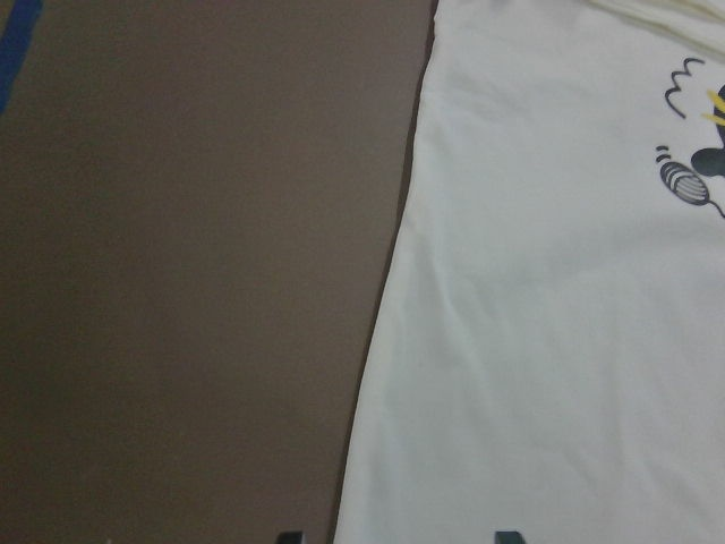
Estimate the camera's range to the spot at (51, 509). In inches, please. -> Maybe 6.7 in.
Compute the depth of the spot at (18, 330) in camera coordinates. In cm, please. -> I'd estimate 17.9 cm.
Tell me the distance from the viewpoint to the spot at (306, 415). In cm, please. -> The spot at (306, 415) sits about 20.0 cm away.
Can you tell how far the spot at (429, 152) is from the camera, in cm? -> About 24.2 cm from the camera.
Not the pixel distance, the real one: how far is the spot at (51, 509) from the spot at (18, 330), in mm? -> My estimate is 60 mm.
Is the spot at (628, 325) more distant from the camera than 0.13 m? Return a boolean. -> True
